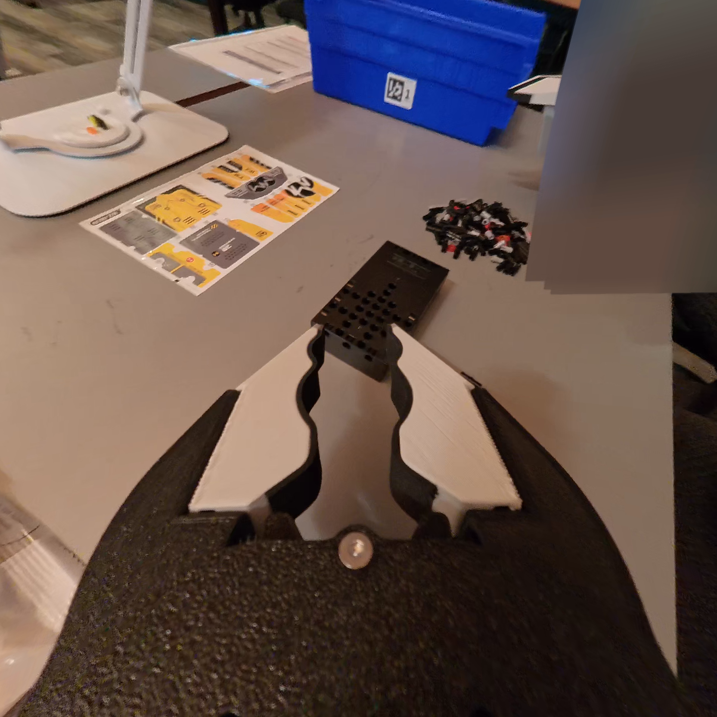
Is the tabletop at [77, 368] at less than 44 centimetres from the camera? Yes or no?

Yes

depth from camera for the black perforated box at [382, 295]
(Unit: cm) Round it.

21 centimetres

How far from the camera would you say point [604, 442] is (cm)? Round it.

20 centimetres

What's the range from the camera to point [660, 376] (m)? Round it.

0.23 metres

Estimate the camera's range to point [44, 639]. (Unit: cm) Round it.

12 centimetres

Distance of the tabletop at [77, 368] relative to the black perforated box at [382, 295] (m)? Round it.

0.19 metres

